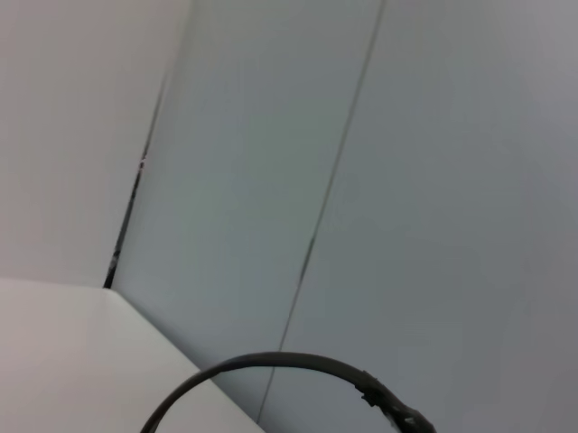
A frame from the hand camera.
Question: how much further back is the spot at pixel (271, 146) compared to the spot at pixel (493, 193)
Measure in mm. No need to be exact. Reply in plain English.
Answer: In this image, the spot at pixel (271, 146) is behind the spot at pixel (493, 193) by roughly 218 mm.

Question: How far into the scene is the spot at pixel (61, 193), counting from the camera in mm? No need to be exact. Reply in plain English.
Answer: The depth of the spot at pixel (61, 193) is 779 mm.

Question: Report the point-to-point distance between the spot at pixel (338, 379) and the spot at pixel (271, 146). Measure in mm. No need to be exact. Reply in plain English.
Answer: Between the spot at pixel (338, 379) and the spot at pixel (271, 146), the distance is 276 mm.

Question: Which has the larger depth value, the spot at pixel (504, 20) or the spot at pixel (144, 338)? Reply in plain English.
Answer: Of the two, the spot at pixel (504, 20) and the spot at pixel (144, 338), the farther is the spot at pixel (144, 338).

